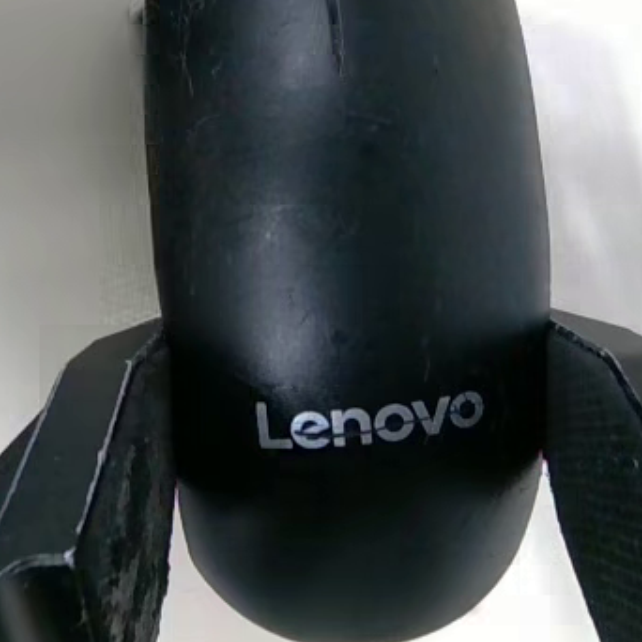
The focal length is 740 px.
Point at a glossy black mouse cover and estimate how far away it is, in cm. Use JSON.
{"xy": [348, 201], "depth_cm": 8.3}
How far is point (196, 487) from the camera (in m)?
0.089
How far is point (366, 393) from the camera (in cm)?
8.0
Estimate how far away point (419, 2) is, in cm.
8.9
